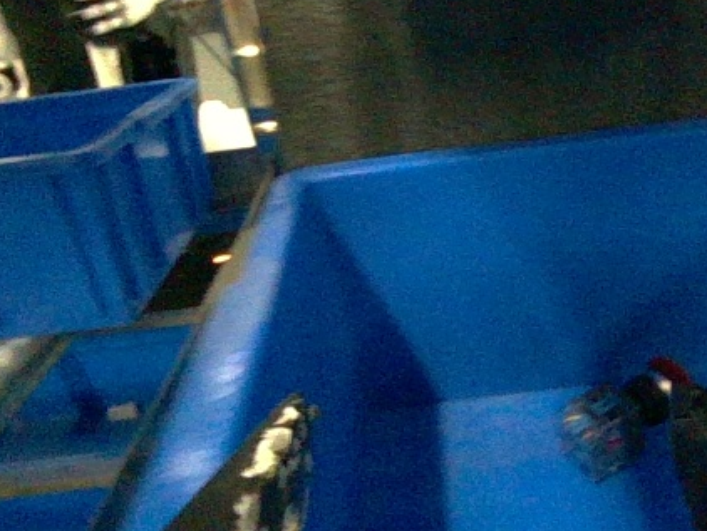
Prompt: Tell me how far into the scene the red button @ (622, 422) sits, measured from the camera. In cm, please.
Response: 34.9

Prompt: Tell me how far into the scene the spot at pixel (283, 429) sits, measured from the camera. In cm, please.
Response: 8.9

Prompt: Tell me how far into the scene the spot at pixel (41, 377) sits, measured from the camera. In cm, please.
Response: 66.8

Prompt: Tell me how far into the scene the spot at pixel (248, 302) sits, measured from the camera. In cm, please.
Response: 26.4

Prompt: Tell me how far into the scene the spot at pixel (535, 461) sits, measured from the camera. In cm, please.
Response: 38.2

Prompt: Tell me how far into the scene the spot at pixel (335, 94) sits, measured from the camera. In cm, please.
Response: 36.4

